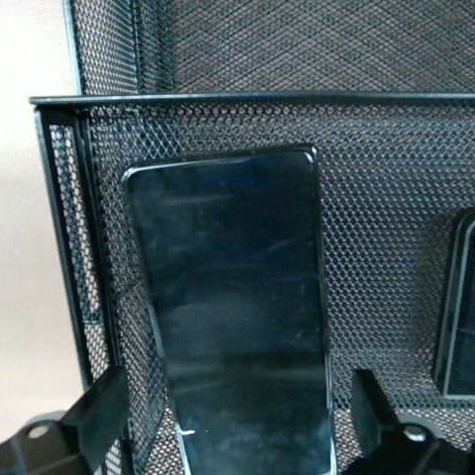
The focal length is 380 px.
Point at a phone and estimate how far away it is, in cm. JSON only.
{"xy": [228, 225], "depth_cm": 14.4}
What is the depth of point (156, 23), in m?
0.24
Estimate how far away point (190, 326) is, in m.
0.15
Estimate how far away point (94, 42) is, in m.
0.15
